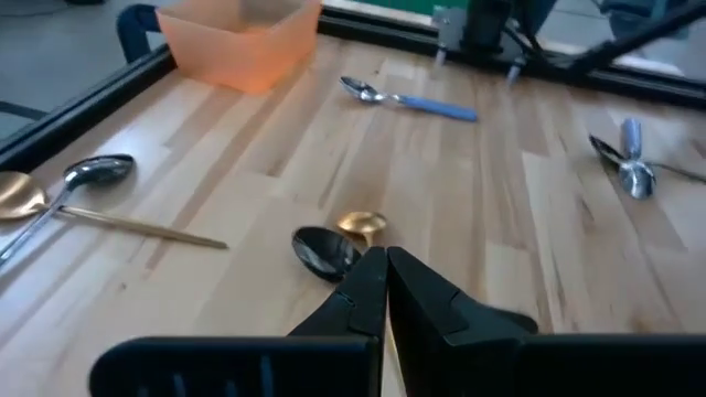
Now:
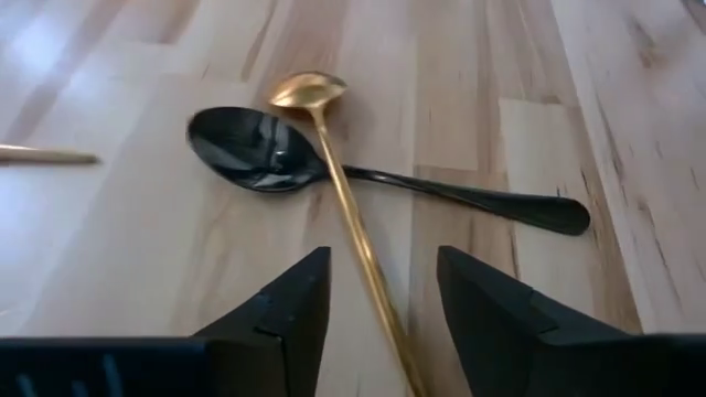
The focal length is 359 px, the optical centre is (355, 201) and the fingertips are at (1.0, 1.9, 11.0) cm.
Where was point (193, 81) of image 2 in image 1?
[287, 203]
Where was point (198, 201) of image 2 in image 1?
[287, 284]
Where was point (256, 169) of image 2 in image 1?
[337, 271]
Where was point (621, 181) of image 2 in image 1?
[562, 306]
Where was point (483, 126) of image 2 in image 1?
[473, 257]
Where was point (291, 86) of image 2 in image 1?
[352, 217]
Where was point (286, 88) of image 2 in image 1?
[348, 218]
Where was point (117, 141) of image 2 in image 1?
[240, 236]
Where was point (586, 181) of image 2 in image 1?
[538, 304]
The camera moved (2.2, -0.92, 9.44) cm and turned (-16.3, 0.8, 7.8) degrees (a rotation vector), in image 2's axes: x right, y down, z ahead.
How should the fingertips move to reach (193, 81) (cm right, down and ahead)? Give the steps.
In image 1: (287, 203)
Lens distortion: small
With the camera's turn undone = (287, 203) rotated by (16.3, -0.8, -7.8) degrees = (273, 109)
Disparity in x = 273 - 193 = 80 px
Pixels from centre = 273 - 355 = -82 px
Depth = (focal length * move right - pixels from centre * move ahead) / disparity = (359 * 2.2 - (-82) * 9.44) / 80 = (789.8 - (-774.08)) / 80 = 1563.88 / 80 = 19.5 cm
Right of the camera = (x - centre x) * depth / focal length = (193 - 355) * 19.5 / 359 = -8.8 cm
Down from the camera = (y - centre y) * depth / focal length = (81 - 201) * 19.5 / 359 = -6.5 cm
Offset = (right, down, depth) - fingertips = (-8.8, -6.5, 19.5) - (1.0, 1.9, 11.0) = (-9.8, -8.4, 8.5) cm
Would the fingertips close on that exact spot? no
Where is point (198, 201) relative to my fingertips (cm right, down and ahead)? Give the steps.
In image 1: (287, 284)
Lens distortion: small
With the camera's turn undone = (287, 284) rotated by (16.3, -0.8, -7.8) degrees = (288, 189)
Disparity in x = 288 - 198 = 90 px
Pixels from centre = 288 - 355 = -67 px
Depth = (focal length * move right - pixels from centre * move ahead) / disparity = (359 * 2.2 - (-67) * 9.44) / 90 = (789.8 - (-632.48)) / 90 = 1422.28 / 90 = 15.8 cm
Right of the camera = (x - centre x) * depth / focal length = (198 - 355) * 15.8 / 359 = -6.9 cm
Down from the camera = (y - centre y) * depth / focal length = (201 - 201) * 15.8 / 359 = 0.0 cm
Offset = (right, down, depth) - fingertips = (-6.9, 0.0, 15.8) - (1.0, 1.9, 11.0) = (-7.9, -1.9, 4.8) cm
Would the fingertips close on that exact spot? no
